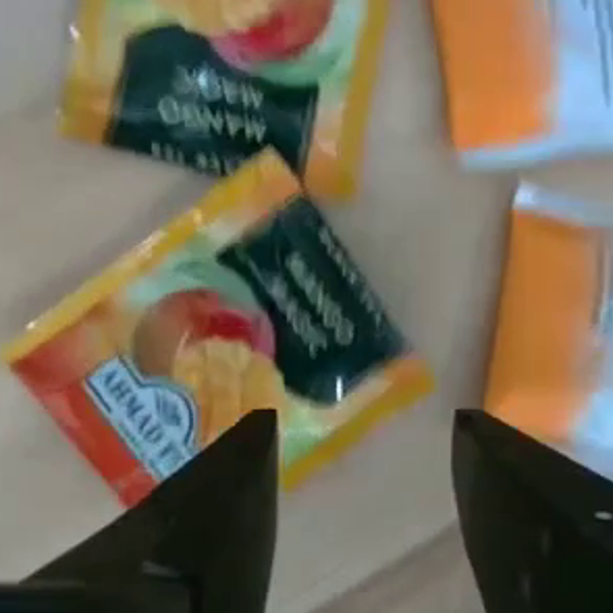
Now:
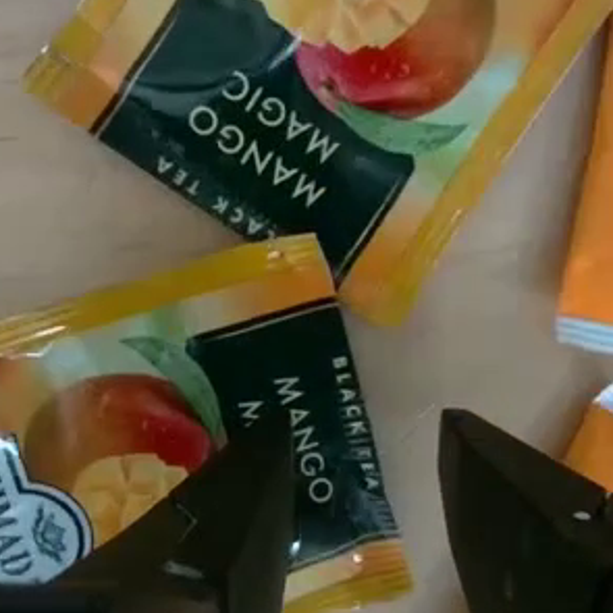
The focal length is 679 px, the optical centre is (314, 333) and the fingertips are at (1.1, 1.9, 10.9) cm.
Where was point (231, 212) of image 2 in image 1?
[210, 163]
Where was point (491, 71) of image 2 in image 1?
[344, 1]
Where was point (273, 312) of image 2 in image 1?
[264, 216]
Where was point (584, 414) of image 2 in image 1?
[511, 218]
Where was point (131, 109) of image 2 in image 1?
[124, 119]
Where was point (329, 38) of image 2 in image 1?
[229, 27]
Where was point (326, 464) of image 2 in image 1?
[342, 316]
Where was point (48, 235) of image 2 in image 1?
[103, 218]
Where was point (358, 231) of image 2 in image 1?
[298, 144]
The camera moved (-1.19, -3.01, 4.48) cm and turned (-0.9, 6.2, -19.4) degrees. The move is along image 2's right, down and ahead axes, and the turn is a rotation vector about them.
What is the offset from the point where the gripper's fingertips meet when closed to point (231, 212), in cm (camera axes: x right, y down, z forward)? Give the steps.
In image 1: (210, 163)
Lens distortion: small
With the camera's turn undone = (210, 163) rotated by (0.9, -6.2, 19.4) degrees = (200, 111)
Shift in y = 111 - 212 = -101 px
Pixels from centre = 111 - 333 = -222 px
Depth = (focal length · move down - pixels from centre · move ahead) / shift = (679 · (-3.01) - (-222) · 4.48) / (-101) = (-2043.79 - (-994.56)) / (-101) = -1049.23 / (-101) = 10.4 cm
Right of the camera = (x - centre x) · depth / focal length = (231 - 314) · 10.4 / 679 = -1.3 cm
Down from the camera = (y - centre y) · depth / focal length = (212 - 333) · 10.4 / 679 = -1.9 cm
Offset = (right, down, depth) - fingertips = (-1.3, -1.9, 10.4) - (1.1, 1.9, 10.9) = (-2.4, -3.8, -0.5) cm
Between the fingers? no
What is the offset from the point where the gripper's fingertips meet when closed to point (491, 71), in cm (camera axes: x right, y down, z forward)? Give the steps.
In image 1: (344, 1)
Lens distortion: small
With the camera's turn undone = (344, 1) rotated by (0.9, -6.2, 19.4) degrees = (382, 7)
Shift in x = 382 - 491 = -109 px
Pixels from centre = 382 - 314 = 68 px
Depth = (focal length · move right - pixels from centre · move ahead) / shift = (679 · (-1.19) - 68 · 4.48) / (-109) = (-808.01 - 304.64) / (-109) = -1112.65 / (-109) = 10.2 cm
Right of the camera = (x - centre x) · depth / focal length = (491 - 314) · 10.2 / 679 = 2.7 cm
Down from the camera = (y - centre y) · depth / focal length = (71 - 333) · 10.2 / 679 = -3.9 cm
Offset = (right, down, depth) - fingertips = (2.7, -3.9, 10.2) - (1.1, 1.9, 10.9) = (1.6, -5.8, -0.7) cm
Between the fingers? no
